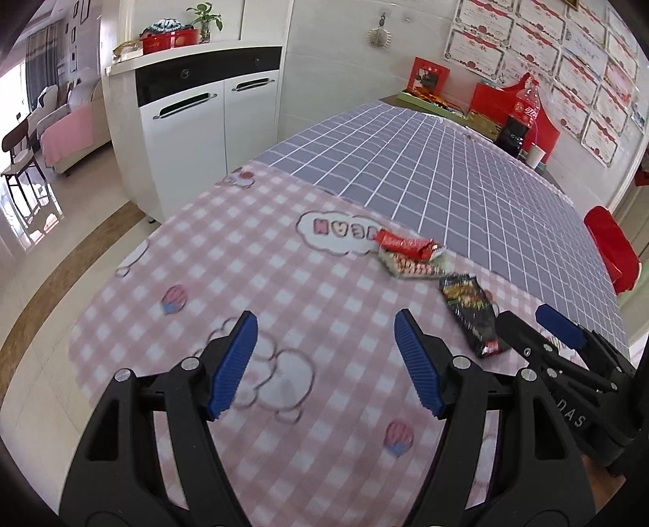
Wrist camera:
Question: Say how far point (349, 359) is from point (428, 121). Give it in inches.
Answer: About 27.6 inches apart.

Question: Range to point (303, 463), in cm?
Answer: Looks like 10.7 centimeters.

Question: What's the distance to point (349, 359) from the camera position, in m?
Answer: Around 0.160 meters.

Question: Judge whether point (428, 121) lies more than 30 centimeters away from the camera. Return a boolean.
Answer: True

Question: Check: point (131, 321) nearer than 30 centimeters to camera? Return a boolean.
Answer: True

